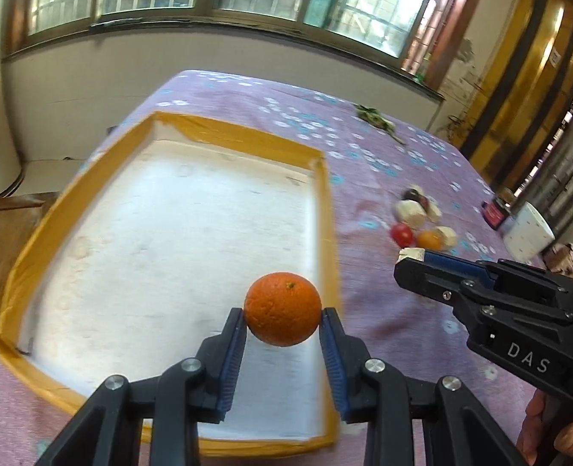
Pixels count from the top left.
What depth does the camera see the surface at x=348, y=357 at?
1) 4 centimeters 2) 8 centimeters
2
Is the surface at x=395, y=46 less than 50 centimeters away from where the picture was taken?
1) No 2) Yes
1
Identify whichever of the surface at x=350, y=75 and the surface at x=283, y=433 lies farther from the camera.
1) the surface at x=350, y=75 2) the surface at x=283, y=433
1
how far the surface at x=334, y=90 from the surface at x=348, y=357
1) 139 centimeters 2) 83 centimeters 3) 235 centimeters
1
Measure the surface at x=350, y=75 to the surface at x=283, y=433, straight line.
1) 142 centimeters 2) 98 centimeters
1
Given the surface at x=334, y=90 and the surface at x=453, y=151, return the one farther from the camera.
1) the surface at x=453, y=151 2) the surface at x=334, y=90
2
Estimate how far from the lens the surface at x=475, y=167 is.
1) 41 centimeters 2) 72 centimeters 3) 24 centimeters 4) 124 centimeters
4
